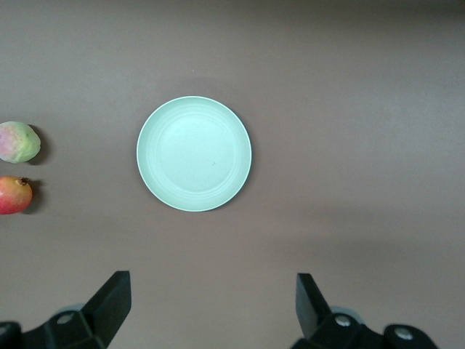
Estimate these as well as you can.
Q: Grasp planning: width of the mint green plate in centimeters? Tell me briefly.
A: About 22.7 cm across.
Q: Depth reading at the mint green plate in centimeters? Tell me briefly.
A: About 57.4 cm from the camera.
